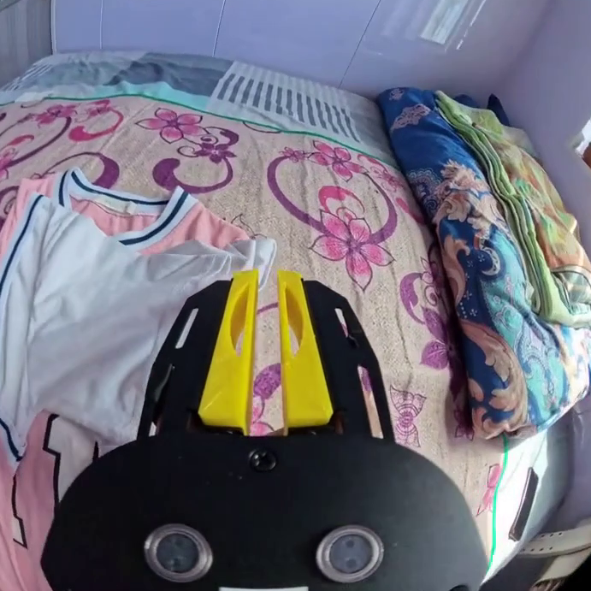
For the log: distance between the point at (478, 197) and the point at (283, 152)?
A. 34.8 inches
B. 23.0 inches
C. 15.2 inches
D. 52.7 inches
C. 15.2 inches
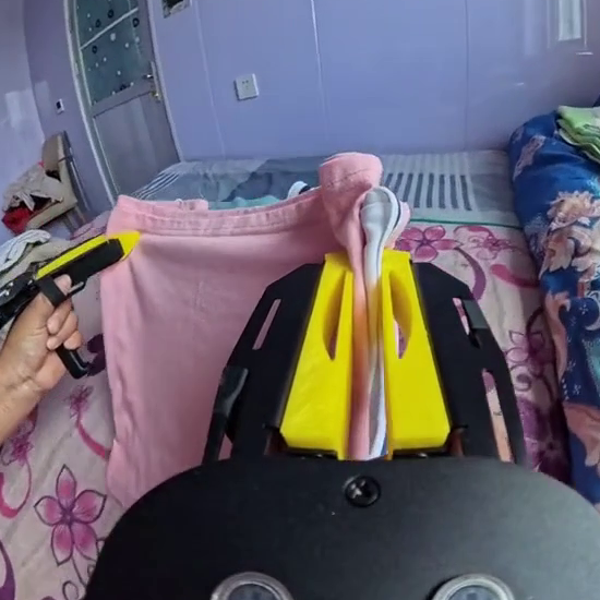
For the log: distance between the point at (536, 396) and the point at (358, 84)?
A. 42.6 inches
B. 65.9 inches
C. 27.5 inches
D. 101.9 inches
A. 42.6 inches
